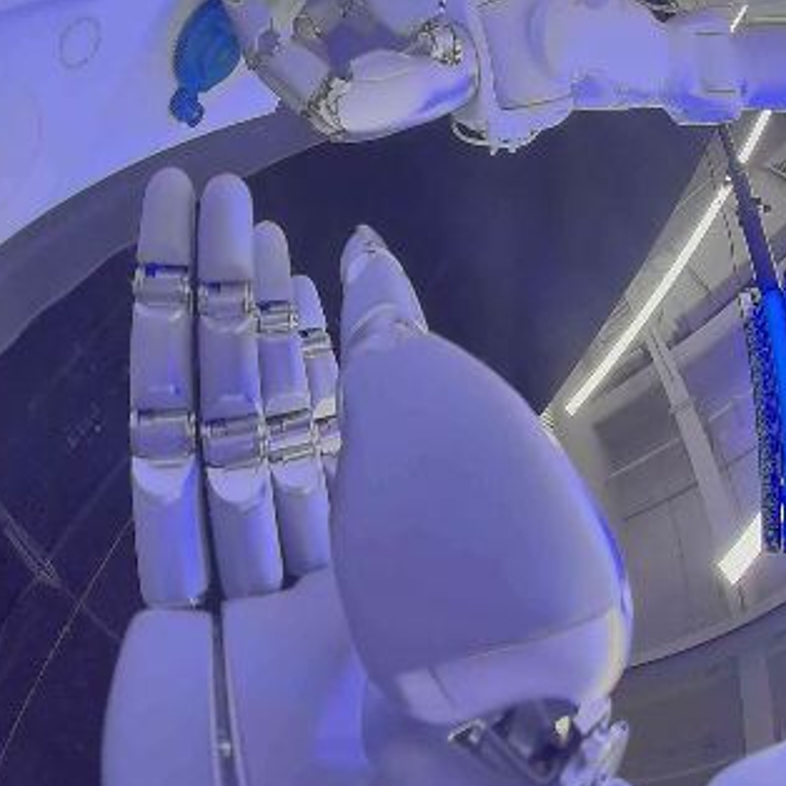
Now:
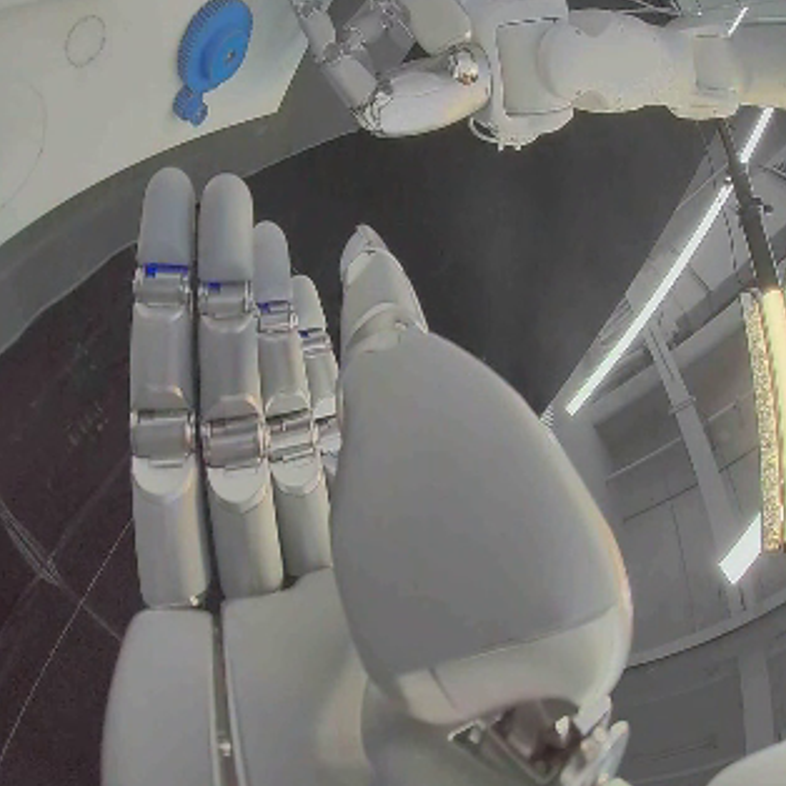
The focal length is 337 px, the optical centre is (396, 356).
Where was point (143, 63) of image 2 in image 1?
[139, 64]
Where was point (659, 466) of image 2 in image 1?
[658, 466]
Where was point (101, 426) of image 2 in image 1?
[99, 428]
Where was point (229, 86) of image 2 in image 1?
[225, 86]
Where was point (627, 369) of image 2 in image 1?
[626, 369]
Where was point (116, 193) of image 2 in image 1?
[113, 194]
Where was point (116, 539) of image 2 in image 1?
[114, 540]
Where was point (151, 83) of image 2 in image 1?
[147, 84]
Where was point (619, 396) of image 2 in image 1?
[618, 396]
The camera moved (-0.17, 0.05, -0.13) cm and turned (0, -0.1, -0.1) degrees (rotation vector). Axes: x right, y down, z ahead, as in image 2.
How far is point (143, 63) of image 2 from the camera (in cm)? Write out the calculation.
In image 1: (139, 64)
Lens distortion: too large to triangulate
Estimated depth ≈ 14.1 cm
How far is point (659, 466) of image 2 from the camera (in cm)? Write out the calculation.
In image 1: (658, 466)
Lens distortion: too large to triangulate
Estimated depth ≈ 198.0 cm
